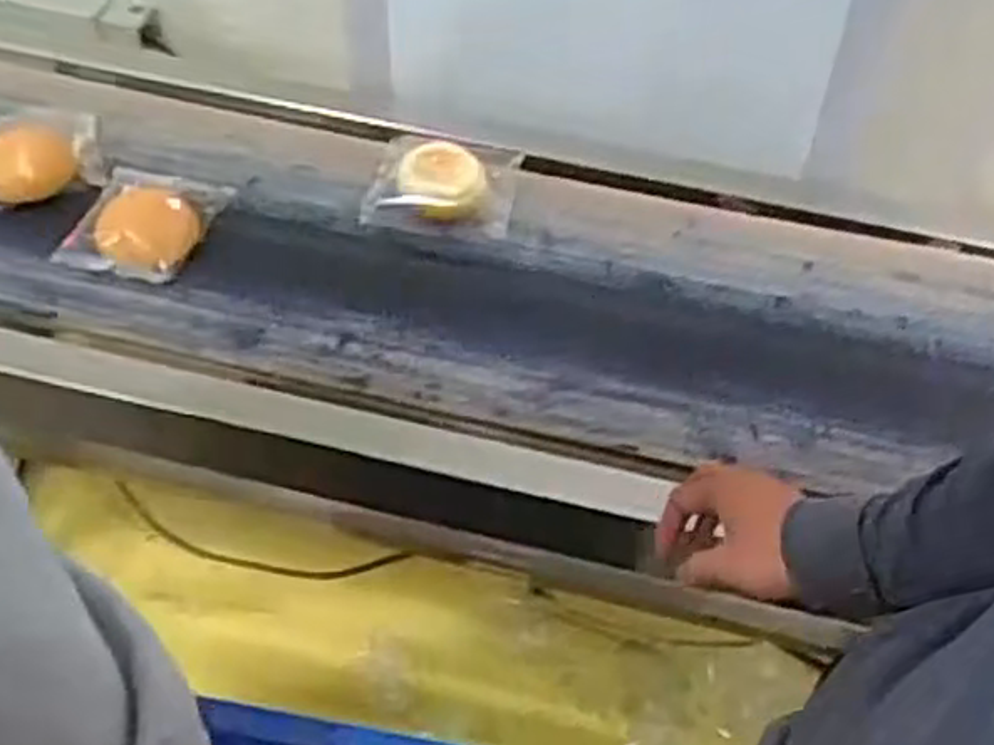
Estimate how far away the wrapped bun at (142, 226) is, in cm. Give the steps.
Endpoints: (52, 256), (232, 193)
True span ≈ 16.6 cm
Apparent span = √((232 − 52)² + (256 − 193)²) = 191 px
Focal length ≈ 1140 px
Depth = focal length × true span ÷ apparent span = 1140 × 16.6 ÷ 191 = 99.1 cm
